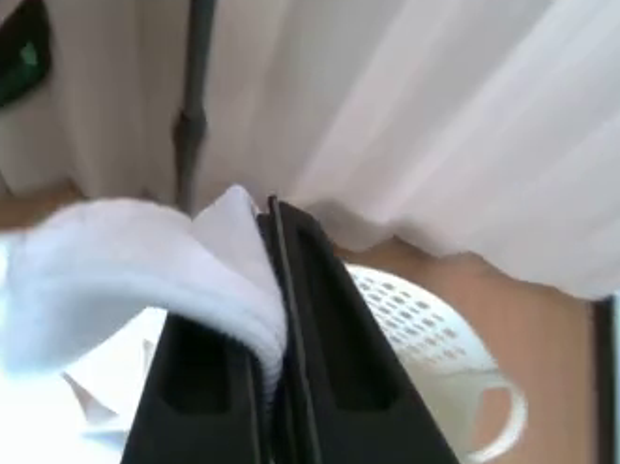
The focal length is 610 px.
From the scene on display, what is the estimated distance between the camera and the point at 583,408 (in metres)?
1.45

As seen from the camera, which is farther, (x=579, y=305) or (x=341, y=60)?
(x=579, y=305)

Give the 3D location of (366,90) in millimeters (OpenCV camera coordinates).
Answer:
(77, -203, 908)

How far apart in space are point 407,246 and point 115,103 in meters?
0.78

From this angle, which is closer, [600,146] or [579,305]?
[600,146]

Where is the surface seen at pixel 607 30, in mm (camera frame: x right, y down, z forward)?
(330, -226, 751)

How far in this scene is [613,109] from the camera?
2.914 feet

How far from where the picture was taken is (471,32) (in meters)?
0.77

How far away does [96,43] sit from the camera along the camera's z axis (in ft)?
2.82

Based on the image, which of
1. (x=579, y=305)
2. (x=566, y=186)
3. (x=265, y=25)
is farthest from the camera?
(x=579, y=305)

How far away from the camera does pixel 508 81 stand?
33.54 inches

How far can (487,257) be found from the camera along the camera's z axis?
141.7 centimetres

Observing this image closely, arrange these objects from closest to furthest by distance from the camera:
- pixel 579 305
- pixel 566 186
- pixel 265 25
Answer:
pixel 265 25 → pixel 566 186 → pixel 579 305

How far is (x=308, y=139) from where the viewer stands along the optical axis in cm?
104.0

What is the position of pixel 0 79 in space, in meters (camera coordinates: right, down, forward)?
(-0.403, -0.201, 0.749)

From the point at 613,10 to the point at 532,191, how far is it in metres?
0.45

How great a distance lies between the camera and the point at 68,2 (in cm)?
77.5

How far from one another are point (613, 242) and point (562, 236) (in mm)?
91

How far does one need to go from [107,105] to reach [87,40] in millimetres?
184

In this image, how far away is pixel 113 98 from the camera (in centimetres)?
100.1

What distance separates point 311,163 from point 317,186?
0.08 meters

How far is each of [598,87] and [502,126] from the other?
140 mm
